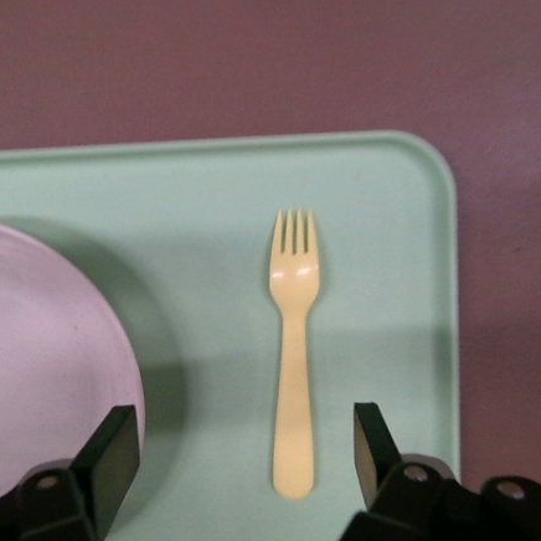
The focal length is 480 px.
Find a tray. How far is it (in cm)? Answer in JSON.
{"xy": [168, 223], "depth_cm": 26.3}
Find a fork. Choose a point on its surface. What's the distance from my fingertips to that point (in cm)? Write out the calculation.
Where the fingertips would meet: at (245, 420), depth ≈ 16.4 cm
Fork: at (294, 243), depth ≈ 26.2 cm
Forward = object depth - fingertip depth = 26.2 - 16.4 = 9.8 cm
Right of the fingertips ≈ 2.0 cm
Down from the fingertips ≈ -6.0 cm
Straight-line distance = √(forward² + right² + down²) = √(9.8² + 2.0² + (-6.0)²) = 11.7 cm
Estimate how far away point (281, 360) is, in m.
0.264
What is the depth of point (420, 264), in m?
0.258
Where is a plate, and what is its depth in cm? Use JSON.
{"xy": [27, 360], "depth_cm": 26.7}
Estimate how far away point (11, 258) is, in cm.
26.0
